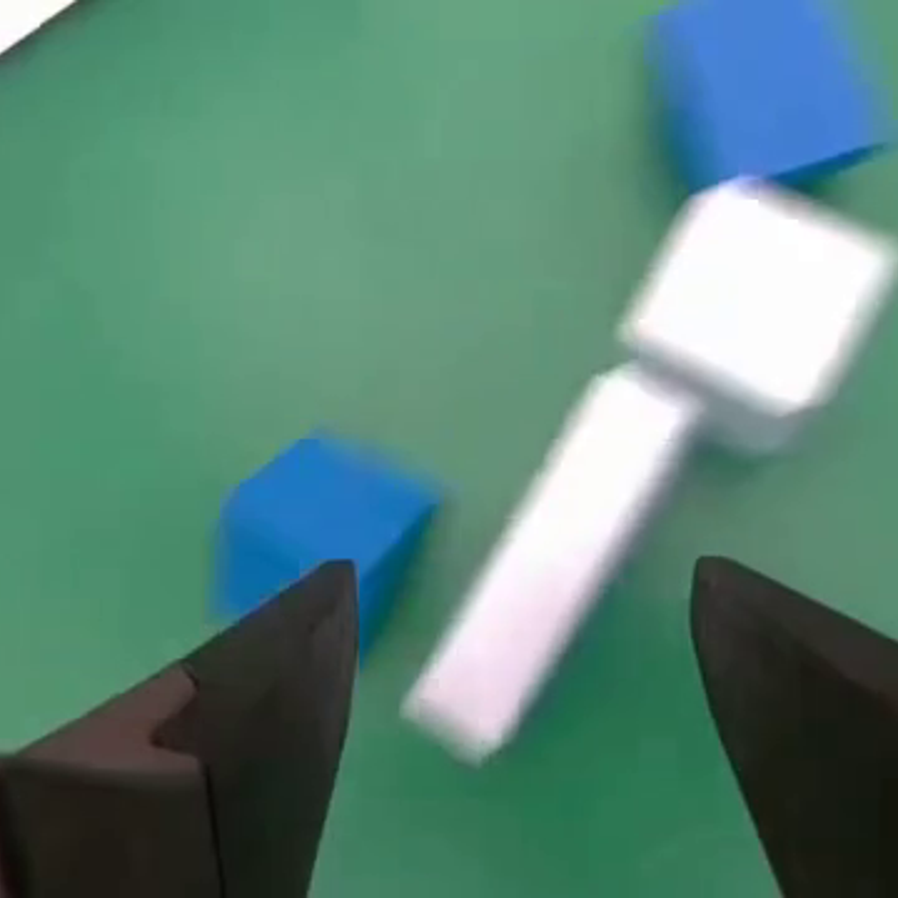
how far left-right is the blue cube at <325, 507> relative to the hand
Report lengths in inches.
1.2 in left.
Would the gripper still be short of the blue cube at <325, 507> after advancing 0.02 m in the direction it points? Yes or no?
Yes
